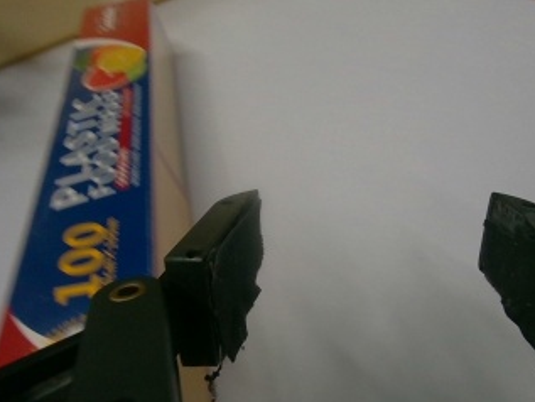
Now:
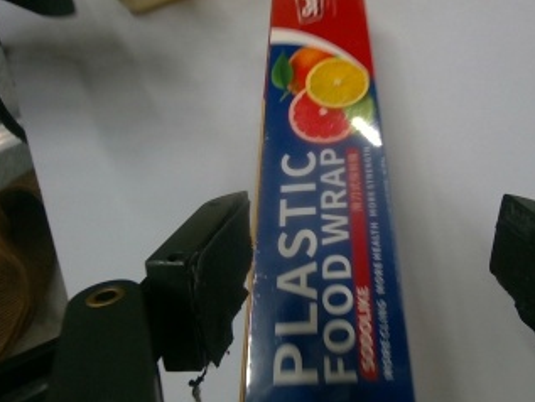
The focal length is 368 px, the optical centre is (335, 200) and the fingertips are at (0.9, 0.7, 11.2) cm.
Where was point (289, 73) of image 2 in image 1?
[88, 61]
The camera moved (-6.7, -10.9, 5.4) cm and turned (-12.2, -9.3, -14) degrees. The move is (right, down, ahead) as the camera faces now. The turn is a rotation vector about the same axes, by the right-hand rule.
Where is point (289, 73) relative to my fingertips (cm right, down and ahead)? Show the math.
Same point in image 1: (88, 61)
Lens distortion: small
Without the rotation = (88, 61) rotated by (12.2, 9.3, 14) degrees = (193, -73)
Disparity in y = -73 - 73 = -146 px
Pixels from centre = -73 - 200 = -273 px
Depth = (focal length * move down - pixels from centre * move ahead) / disparity = (368 * (-10.9) - (-273) * 5.4) / (-146) = (-4011.2 - (-1474.2)) / (-146) = -2537 / (-146) = 17.4 cm
Right of the camera = (x - centre x) * depth / focal length = (289 - 335) * 17.4 / 368 = -2.2 cm
Down from the camera = (y - centre y) * depth / focal length = (73 - 200) * 17.4 / 368 = -6.0 cm
From the fingertips = (right, down, depth) - fingertips = (-2.2, -6.0, 17.4) - (0.9, 0.7, 11.2) = (-3.1, -6.7, 6.2) cm
Is that point where the fingertips would close? no
